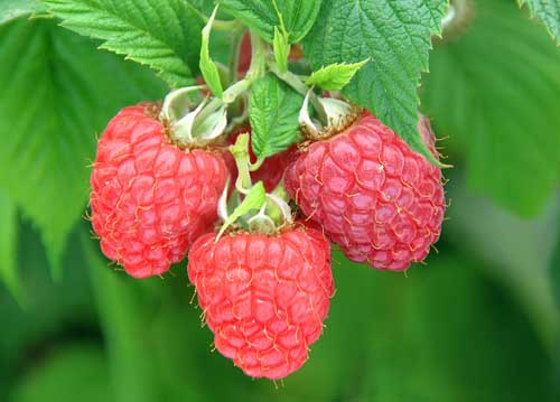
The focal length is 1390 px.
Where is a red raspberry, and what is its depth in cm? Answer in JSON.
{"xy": [151, 193], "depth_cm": 19.5}
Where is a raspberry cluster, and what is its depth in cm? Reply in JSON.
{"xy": [249, 261], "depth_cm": 19.2}
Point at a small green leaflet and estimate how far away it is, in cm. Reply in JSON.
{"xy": [207, 61], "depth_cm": 18.9}
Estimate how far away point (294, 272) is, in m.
0.192
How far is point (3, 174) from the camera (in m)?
0.254
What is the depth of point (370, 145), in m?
0.194
